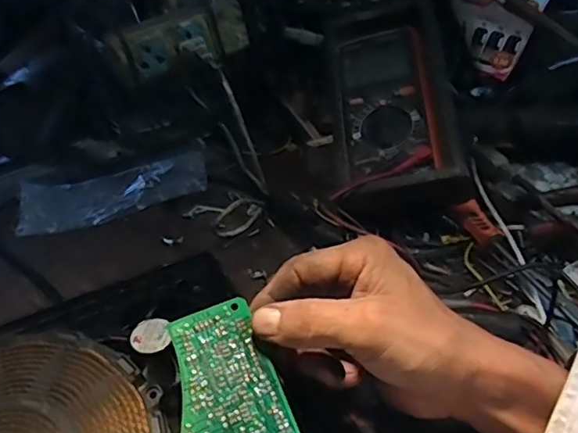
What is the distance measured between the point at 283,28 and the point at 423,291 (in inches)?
16.55

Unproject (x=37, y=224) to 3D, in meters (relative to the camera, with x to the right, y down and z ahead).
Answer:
(-0.230, 0.008, 0.531)

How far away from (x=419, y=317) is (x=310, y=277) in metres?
0.062

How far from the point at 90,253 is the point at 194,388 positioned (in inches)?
10.25

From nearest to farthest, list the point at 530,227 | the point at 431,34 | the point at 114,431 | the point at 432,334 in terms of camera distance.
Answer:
1. the point at 432,334
2. the point at 114,431
3. the point at 530,227
4. the point at 431,34

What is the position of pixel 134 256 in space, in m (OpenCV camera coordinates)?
(-0.134, 0.035, 0.498)

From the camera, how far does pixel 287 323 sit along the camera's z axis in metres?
0.285

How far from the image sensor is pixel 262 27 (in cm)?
63.1

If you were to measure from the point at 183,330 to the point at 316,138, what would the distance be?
0.313 m

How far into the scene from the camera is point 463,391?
282 mm

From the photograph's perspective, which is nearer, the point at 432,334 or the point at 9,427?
the point at 432,334

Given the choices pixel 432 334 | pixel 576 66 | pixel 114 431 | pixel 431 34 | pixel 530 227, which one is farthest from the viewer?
pixel 576 66

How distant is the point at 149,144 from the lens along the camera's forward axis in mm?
649

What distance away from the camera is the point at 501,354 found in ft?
0.923

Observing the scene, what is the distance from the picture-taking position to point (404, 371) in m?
0.274

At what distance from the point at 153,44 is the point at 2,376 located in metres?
0.330

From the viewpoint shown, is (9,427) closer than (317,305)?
No

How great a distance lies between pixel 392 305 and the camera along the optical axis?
0.922ft

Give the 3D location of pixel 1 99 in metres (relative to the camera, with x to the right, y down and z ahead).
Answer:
(-0.937, -0.382, 1.888)

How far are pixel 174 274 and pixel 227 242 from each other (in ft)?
0.242

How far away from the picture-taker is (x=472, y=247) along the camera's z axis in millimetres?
460

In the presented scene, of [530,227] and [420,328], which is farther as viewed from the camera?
[530,227]

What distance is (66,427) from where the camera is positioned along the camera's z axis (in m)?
0.328
